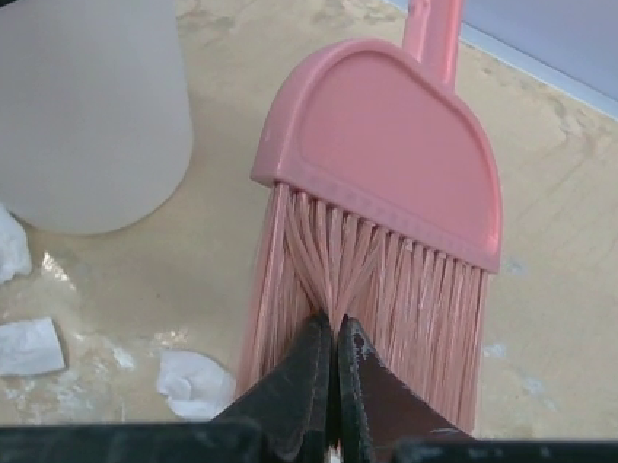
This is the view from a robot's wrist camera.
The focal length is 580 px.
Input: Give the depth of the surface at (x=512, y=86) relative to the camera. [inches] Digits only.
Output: 20.1
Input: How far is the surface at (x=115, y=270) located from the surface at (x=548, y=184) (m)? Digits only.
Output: 0.353
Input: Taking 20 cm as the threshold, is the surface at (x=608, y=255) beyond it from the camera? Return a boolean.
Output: True
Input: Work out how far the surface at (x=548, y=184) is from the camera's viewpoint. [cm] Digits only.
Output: 47.3
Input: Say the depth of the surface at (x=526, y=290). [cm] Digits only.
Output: 43.5
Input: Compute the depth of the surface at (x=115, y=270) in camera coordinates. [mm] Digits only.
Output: 431
